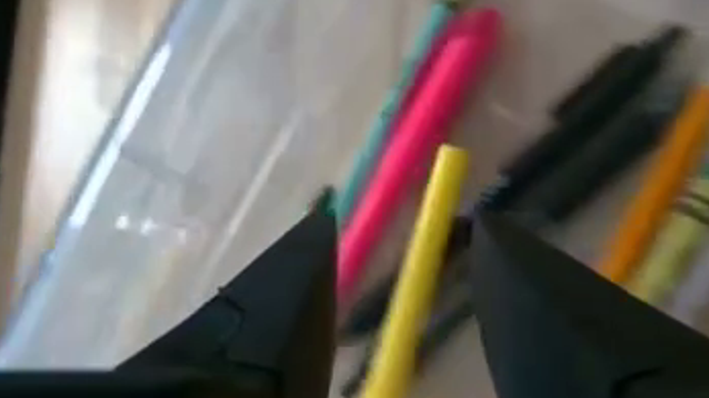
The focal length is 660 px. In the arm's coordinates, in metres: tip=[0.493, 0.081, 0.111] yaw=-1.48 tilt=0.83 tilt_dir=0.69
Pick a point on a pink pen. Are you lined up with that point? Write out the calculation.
Pink pen: at (468, 41)
Spot straight below the gripper: (571, 286)
Gap right in the image ≈ -0.020 m
Gap up in the image ≈ 0.074 m
Image right, in the arm's axes = (cos(yaw), sin(yaw)) = (cos(-1.48), sin(-1.48)) = (0.091, -0.996)
Image up, in the arm's axes = (-sin(yaw), cos(yaw)) = (0.996, 0.091)
Move = gap right * image right + gap up * image up = -0.020 * (0.091, -0.996) + 0.074 * (0.996, 0.091) = (0.072, 0.027) m
New position = tip + move = (0.493, 0.081) + (0.072, 0.027) = (0.565, 0.108) m
Length of the move = sqrt(0.072^2 + 0.027^2) = 0.077 m
Lined up (within 0.02 m)? 0.077 >= 0.02, so no
